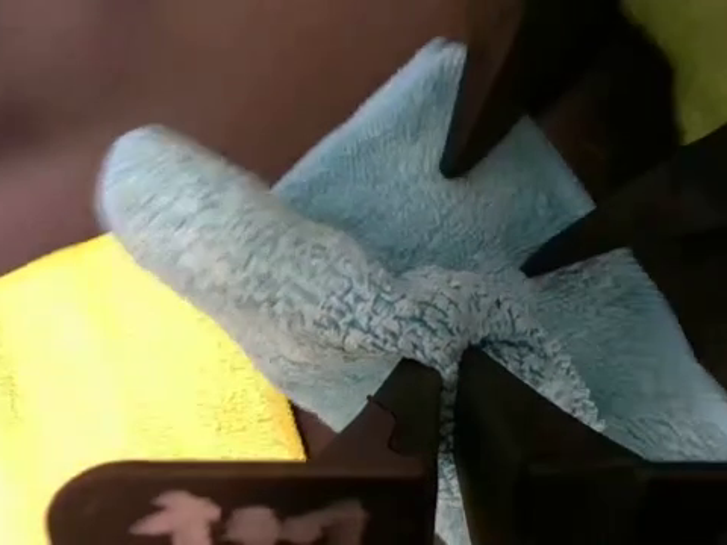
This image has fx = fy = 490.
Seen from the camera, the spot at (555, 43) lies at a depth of 13cm.
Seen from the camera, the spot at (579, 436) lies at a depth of 6cm.
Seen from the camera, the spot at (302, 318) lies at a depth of 11cm.
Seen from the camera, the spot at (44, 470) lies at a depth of 22cm.
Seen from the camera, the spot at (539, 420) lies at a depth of 7cm.
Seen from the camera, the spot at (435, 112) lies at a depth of 15cm.
